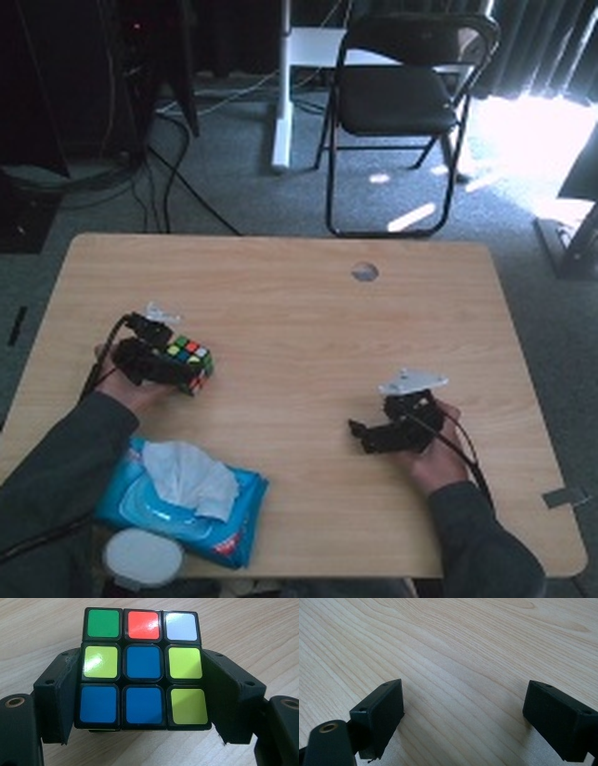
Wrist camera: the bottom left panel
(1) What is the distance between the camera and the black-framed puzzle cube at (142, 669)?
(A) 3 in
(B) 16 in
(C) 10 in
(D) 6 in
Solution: A
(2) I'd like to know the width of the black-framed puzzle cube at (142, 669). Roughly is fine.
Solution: 2 in.
